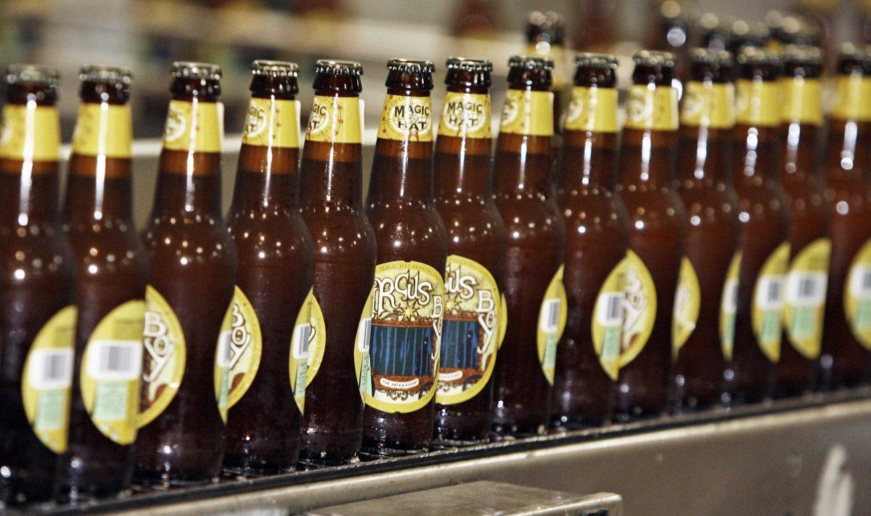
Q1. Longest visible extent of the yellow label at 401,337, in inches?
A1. Looks like 3.5 inches.

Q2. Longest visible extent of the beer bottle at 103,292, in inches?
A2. Looks like 8.8 inches.

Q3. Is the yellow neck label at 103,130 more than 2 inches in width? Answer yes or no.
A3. No.

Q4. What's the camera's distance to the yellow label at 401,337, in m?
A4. About 1.221 meters from the camera.

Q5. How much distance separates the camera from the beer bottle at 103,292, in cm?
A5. It's roughly 108.6 centimeters from the lens.

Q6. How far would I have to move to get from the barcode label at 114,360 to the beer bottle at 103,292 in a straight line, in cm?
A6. That's roughly 3.6 centimeters.

